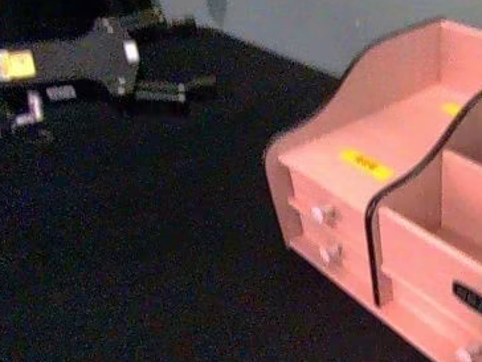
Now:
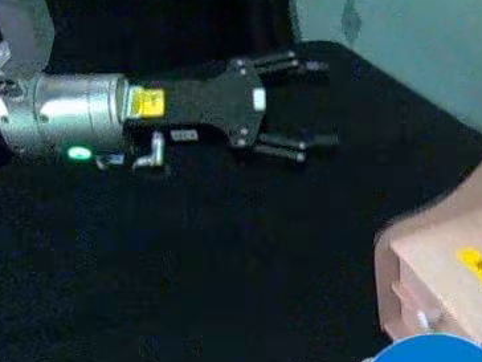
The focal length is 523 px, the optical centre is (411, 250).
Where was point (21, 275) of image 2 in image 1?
out of view
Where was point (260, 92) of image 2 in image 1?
[131, 46]
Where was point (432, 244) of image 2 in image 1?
[317, 152]
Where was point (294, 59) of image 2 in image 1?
[160, 16]
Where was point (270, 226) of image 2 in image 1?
[168, 186]
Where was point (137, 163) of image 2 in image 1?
[16, 123]
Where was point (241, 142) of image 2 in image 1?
[121, 90]
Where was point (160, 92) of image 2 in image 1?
[28, 53]
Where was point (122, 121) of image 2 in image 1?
out of view
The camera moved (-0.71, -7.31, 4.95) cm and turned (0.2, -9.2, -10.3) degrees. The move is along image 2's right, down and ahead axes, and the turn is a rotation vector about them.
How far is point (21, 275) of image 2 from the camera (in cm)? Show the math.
In image 1: out of view, so can't triangulate
Depth by eye ≈ 44.0 cm
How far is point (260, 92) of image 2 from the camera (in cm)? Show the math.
In image 1: (131, 46)
Lens distortion: small
Without the rotation = (131, 46) rotated by (-0.2, 9.2, 10.3) degrees = (268, 24)
Parallax in y = 24 - 92 = -68 px
Pixels from centre = 24 - 250 = -226 px
Depth = (focal length * move down - pixels from centre * move ahead) / parallax = (523 * (-7.31) - (-226) * 4.95) / (-68) = (-3823.13 - (-1118.7)) / (-68) = -2704.43 / (-68) = 39.8 cm
